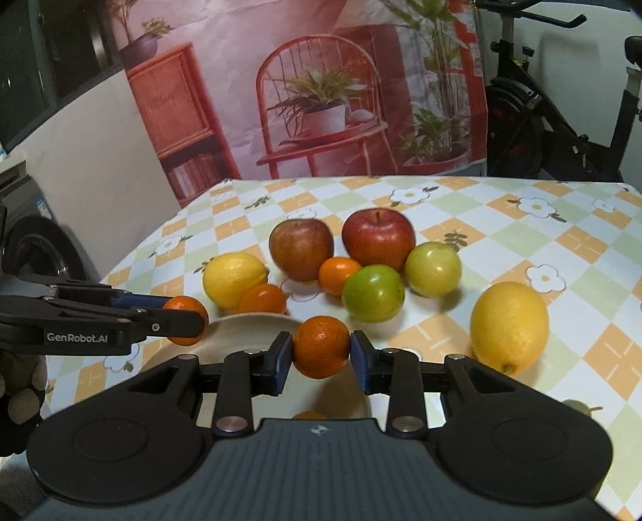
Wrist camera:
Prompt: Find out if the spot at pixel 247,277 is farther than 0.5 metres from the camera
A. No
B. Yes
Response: A

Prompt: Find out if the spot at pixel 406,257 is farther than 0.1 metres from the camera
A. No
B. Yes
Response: B

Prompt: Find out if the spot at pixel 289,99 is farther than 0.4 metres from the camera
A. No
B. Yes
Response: B

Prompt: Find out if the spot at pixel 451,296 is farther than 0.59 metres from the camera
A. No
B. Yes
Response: A

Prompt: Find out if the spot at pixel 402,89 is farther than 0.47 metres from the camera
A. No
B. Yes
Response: B

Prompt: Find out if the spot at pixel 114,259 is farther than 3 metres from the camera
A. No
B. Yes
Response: A

